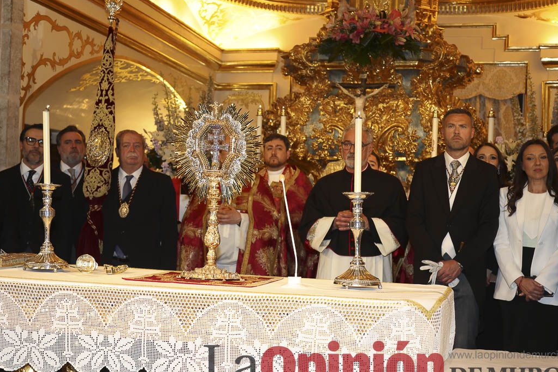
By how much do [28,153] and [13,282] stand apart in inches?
90.4

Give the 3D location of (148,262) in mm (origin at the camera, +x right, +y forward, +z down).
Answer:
(-824, 4659, 480)

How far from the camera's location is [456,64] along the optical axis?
7.41 meters

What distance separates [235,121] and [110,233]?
1.64m

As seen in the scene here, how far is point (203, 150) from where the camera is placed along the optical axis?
3.50 metres

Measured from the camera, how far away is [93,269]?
3.61 metres

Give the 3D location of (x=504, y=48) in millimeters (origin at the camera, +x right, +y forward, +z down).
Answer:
(3438, 11360, -2093)

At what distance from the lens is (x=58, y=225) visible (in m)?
5.23

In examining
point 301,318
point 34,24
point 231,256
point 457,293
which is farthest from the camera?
point 34,24

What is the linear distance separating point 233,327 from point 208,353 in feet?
0.50

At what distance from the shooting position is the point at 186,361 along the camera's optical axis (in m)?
3.01

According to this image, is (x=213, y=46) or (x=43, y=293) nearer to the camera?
(x=43, y=293)

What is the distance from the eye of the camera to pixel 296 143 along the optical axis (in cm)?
768

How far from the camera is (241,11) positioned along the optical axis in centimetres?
1213

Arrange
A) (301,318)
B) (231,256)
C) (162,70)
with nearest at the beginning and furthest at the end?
(301,318) < (231,256) < (162,70)

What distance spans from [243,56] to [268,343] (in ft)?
31.3

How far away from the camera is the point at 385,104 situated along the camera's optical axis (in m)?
7.46

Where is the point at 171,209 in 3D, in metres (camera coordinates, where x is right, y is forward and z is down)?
(-0.70, 4.80, 0.15)

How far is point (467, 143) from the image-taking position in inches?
177

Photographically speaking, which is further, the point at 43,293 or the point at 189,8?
the point at 189,8

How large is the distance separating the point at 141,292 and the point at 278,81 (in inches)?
362

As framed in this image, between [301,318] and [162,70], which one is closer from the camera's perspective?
[301,318]

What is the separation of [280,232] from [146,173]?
1.12m
